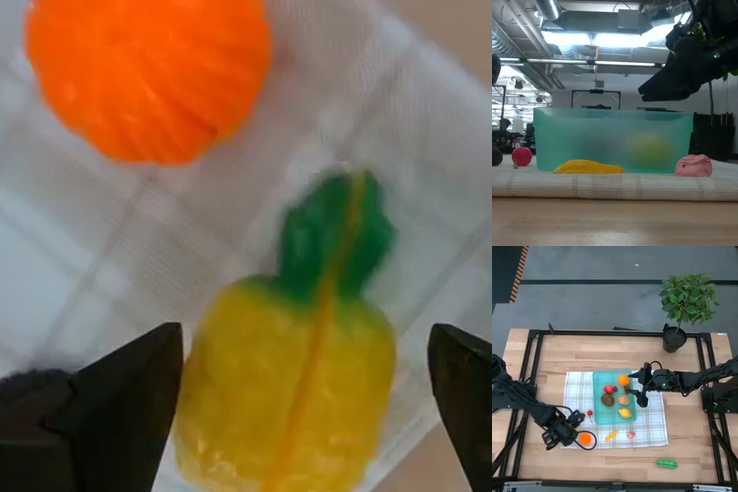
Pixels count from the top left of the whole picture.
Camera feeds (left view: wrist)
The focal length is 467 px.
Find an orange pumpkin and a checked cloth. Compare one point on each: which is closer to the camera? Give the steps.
Orange pumpkin: at (147, 72), depth ≈ 8.7 cm
Checked cloth: at (478, 187), depth ≈ 11.2 cm
Compare the depths: 8.7 < 11.2
Closer: orange pumpkin
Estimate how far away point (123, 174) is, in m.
0.13
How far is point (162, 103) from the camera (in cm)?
9.1
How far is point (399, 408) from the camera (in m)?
0.13
